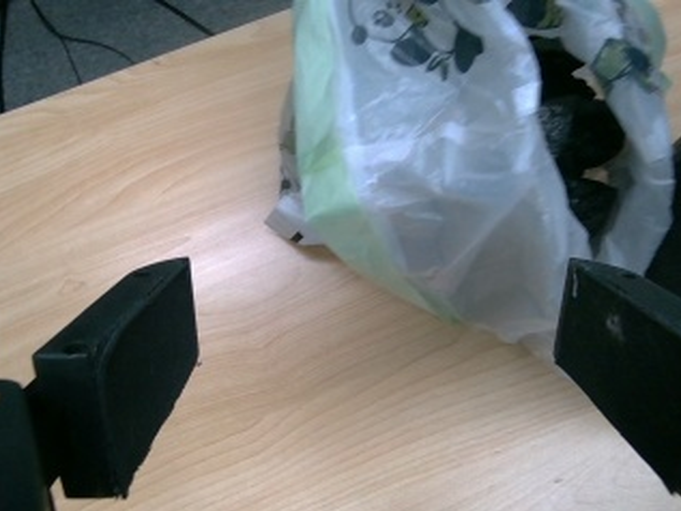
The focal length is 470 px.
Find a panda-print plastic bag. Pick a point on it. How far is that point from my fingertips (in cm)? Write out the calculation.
Where the fingertips would meet: pixel (371, 290), depth ≈ 11.4 cm
Panda-print plastic bag: pixel (426, 187), depth ≈ 18.8 cm
Ahead = object depth - fingertip depth = 18.8 - 11.4 = 7.4 cm
Right of the fingertips ≈ 2.8 cm
Down from the fingertips ≈ -3.6 cm
Distance = √(ahead² + right² + down²) = √(7.4² + 2.8² + (-3.6)²) = 8.7 cm
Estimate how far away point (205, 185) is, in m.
0.390
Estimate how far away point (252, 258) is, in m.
0.372
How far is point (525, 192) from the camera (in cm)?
17.5
